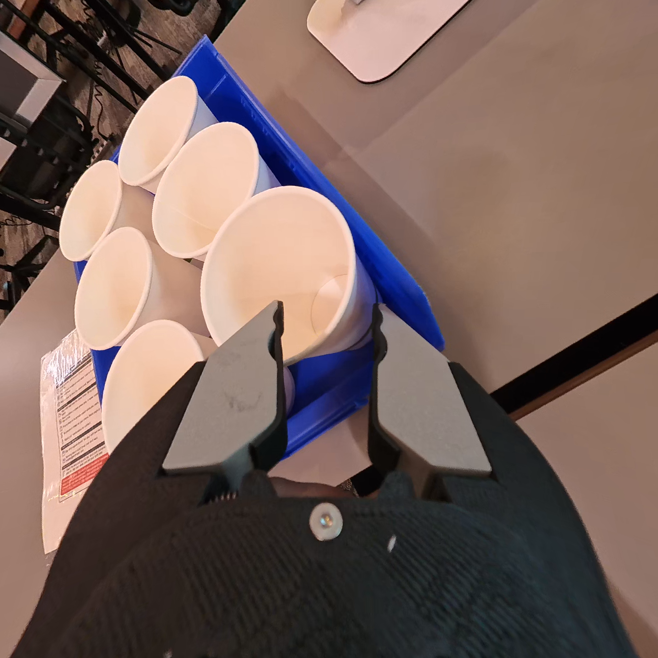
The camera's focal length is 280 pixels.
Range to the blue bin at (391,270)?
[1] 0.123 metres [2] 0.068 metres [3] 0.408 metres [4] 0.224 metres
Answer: 1
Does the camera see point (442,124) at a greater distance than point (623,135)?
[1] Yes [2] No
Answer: 1
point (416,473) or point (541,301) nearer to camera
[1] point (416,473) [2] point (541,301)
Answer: 1
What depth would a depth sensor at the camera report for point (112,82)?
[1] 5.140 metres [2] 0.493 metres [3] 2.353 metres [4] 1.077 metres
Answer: 3
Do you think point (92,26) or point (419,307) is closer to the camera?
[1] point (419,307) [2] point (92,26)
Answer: 1
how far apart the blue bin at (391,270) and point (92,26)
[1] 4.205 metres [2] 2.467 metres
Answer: 1
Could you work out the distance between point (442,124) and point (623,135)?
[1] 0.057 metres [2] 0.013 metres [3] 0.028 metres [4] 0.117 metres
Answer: 4
